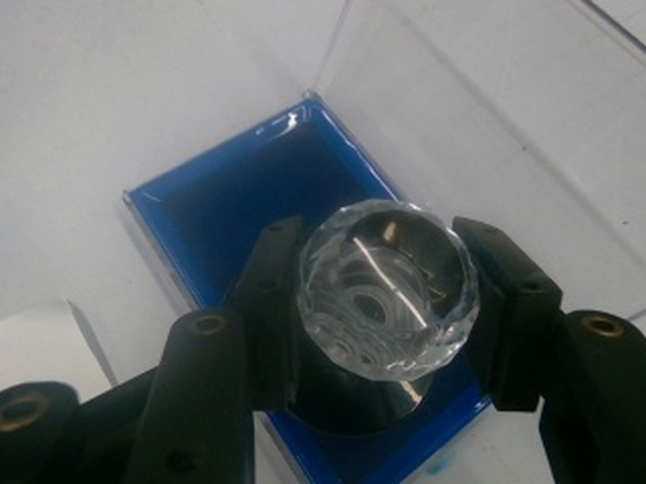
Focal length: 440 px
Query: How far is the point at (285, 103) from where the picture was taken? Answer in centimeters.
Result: 20.1 centimeters
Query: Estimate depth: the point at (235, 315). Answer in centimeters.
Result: 7.5 centimeters
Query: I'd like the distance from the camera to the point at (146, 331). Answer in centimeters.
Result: 16.0 centimeters
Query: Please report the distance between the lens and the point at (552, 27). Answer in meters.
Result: 0.227 meters
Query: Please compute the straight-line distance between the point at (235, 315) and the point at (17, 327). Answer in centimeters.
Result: 12.3 centimeters
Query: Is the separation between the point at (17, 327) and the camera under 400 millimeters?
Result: yes
